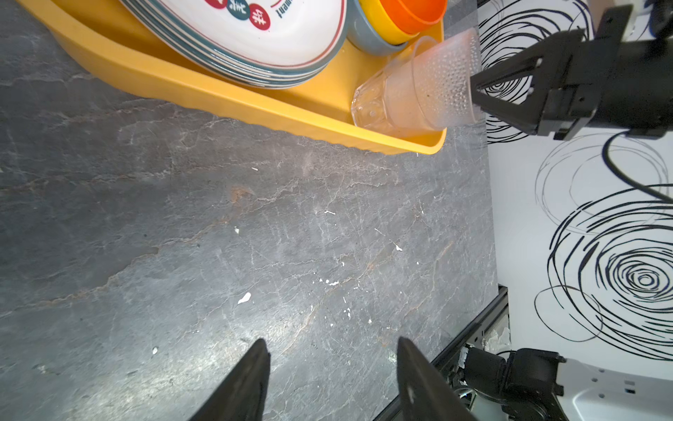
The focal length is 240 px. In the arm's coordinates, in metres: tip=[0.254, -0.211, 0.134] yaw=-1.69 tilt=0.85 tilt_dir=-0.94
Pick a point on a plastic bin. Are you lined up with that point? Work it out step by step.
Plastic bin: pixel (92, 42)
Going straight down, the gripper lands at: (229, 290)
Offset right in the picture ≈ -0.077 m
Offset up in the picture ≈ 0.116 m
Picture right, in the arm's axes = (cos(yaw), sin(yaw)) = (cos(-1.69), sin(-1.69)) = (-0.119, -0.993)
Picture up, in the arm's axes = (-sin(yaw), cos(yaw)) = (0.993, -0.119)
Move = offset right · picture right + offset up · picture up = -0.077 · (-0.119, -0.993) + 0.116 · (0.993, -0.119) = (0.124, 0.063) m
Goal = tip + move = (0.254, -0.211) + (0.124, 0.063) = (0.378, -0.148) m
Length of the move = √(0.124² + 0.063²) = 0.139 m
Lined up (within 0.02 m)? 0.139 ≥ 0.02, so no
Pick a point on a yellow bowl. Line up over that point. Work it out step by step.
Yellow bowl: pixel (393, 35)
Going straight down, the gripper lands at: (229, 290)
Offset right in the picture ≈ 0.141 m
Offset up in the picture ≈ 0.241 m
Picture right, in the arm's axes = (cos(yaw), sin(yaw)) = (cos(-1.69), sin(-1.69)) = (-0.119, -0.993)
Picture up, in the arm's axes = (-sin(yaw), cos(yaw)) = (0.993, -0.119)
Move = offset right · picture right + offset up · picture up = 0.141 · (-0.119, -0.993) + 0.241 · (0.993, -0.119) = (0.223, -0.169) m
Goal = tip + move = (0.254, -0.211) + (0.223, -0.169) = (0.477, -0.380) m
Length of the move = √(0.223² + (-0.169)²) = 0.280 m
Lined up to begin with (within 0.02 m)? 0.280 ≥ 0.02, so no
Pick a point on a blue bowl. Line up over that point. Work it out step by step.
Blue bowl: pixel (365, 38)
Going straight down, the gripper lands at: (229, 290)
Offset right in the picture ≈ 0.122 m
Offset up in the picture ≈ 0.241 m
Picture right, in the arm's axes = (cos(yaw), sin(yaw)) = (cos(-1.69), sin(-1.69)) = (-0.119, -0.993)
Picture up, in the arm's axes = (-sin(yaw), cos(yaw)) = (0.993, -0.119)
Move = offset right · picture right + offset up · picture up = 0.122 · (-0.119, -0.993) + 0.241 · (0.993, -0.119) = (0.225, -0.150) m
Goal = tip + move = (0.254, -0.211) + (0.225, -0.150) = (0.479, -0.361) m
Length of the move = √(0.225² + (-0.150)²) = 0.270 m
Lined up to begin with (within 0.02 m)? 0.270 ≥ 0.02, so no
